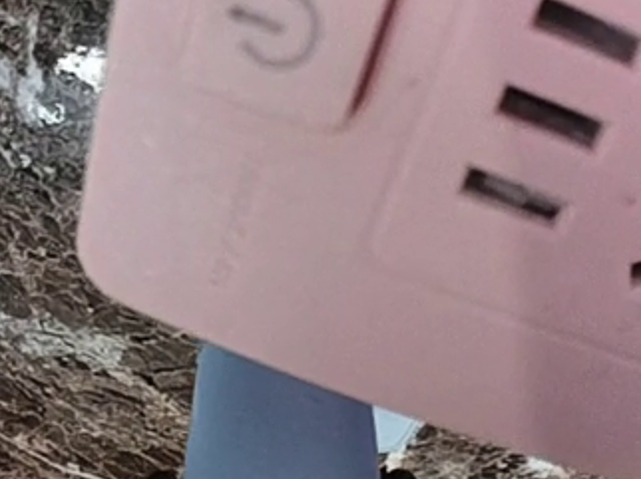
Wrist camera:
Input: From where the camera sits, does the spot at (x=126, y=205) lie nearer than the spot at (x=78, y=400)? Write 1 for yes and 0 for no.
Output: 1
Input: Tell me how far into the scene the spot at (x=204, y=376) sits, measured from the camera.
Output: 0.102 m.
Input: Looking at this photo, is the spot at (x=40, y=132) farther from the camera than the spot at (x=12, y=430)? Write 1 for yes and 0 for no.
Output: 0
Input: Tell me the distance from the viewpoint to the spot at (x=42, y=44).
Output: 0.142 m.
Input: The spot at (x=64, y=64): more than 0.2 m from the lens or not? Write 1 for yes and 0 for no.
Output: 0
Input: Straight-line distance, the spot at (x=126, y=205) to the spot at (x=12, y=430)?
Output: 0.202 m.
